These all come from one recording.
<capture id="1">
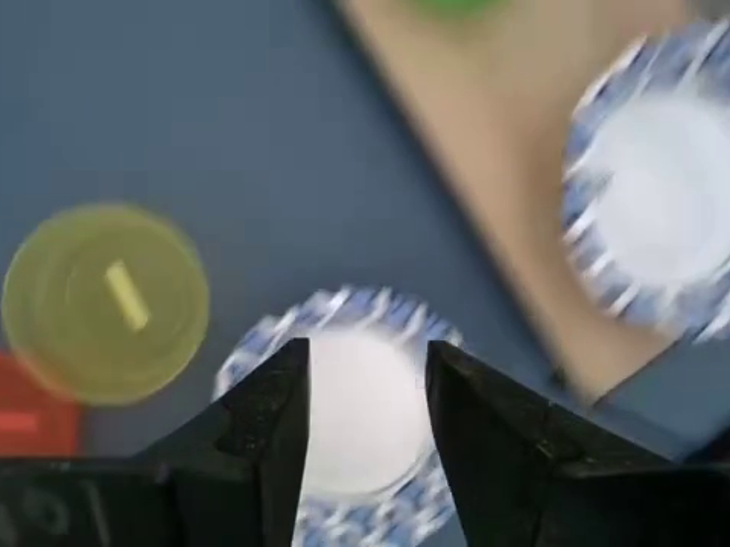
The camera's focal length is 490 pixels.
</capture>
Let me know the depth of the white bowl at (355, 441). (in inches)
about 13.8 in
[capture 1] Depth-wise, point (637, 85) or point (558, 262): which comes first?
point (637, 85)
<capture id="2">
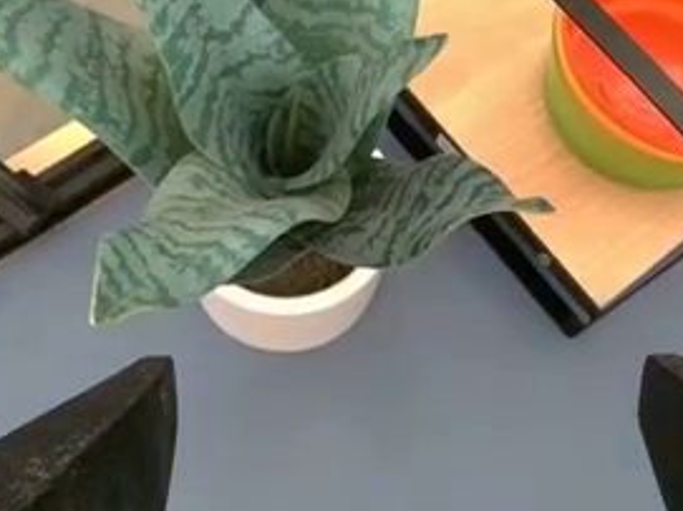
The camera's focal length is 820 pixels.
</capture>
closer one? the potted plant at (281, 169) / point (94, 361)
the potted plant at (281, 169)
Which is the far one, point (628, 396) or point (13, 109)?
point (13, 109)
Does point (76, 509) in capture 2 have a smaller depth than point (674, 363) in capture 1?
yes
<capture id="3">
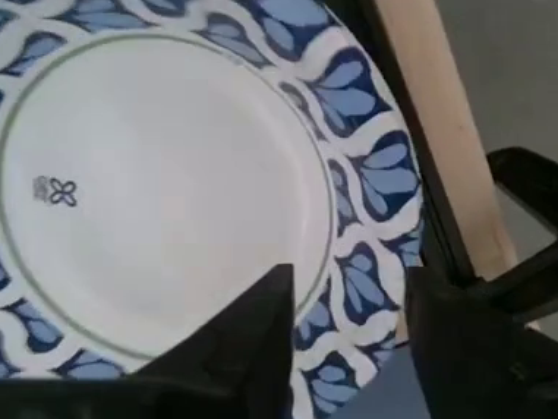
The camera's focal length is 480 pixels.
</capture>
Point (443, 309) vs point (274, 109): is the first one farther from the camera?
no
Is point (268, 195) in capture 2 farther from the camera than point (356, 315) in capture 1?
no
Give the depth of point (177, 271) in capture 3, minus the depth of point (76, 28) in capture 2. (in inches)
-3.0 in
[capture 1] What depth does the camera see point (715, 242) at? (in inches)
about 14.3 in
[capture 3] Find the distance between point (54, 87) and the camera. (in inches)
about 5.6 in
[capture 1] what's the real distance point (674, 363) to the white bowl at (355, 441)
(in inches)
about 10.4 in
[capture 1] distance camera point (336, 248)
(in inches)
about 13.9 in
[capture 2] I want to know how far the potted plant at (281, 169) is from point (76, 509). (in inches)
about 9.0 in
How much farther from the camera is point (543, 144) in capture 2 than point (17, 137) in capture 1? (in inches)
4.4 in
